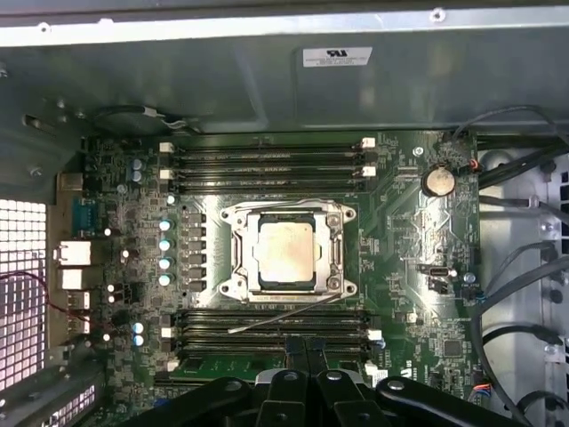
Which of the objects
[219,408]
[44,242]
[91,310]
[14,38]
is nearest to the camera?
[219,408]

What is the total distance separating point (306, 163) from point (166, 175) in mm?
102

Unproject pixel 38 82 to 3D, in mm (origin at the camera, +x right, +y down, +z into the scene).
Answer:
(-126, -70, 180)

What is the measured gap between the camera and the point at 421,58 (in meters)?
0.156

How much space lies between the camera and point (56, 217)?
24.7 cm

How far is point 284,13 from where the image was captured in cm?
12.0

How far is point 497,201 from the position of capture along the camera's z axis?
0.889 ft

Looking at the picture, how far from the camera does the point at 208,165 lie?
268 millimetres

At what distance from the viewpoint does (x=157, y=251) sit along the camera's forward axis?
0.271 meters

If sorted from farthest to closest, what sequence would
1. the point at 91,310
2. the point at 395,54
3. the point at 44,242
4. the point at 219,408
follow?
the point at 91,310
the point at 44,242
the point at 395,54
the point at 219,408

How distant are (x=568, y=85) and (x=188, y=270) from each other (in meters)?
0.258

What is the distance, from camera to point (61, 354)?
0.244 m

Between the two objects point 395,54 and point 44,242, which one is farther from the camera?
point 44,242

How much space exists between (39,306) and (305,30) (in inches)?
9.31

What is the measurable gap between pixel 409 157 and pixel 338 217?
0.070 m

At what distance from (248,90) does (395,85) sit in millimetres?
80

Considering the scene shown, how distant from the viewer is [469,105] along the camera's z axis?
0.217m

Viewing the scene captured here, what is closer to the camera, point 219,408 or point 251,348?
point 219,408

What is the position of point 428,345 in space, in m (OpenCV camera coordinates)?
(0.108, 0.094, 0.258)

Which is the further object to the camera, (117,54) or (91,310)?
(91,310)

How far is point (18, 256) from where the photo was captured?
0.214 meters

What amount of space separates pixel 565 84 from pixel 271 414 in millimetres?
215

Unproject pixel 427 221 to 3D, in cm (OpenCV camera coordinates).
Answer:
(10.7, 0.3, 26.1)
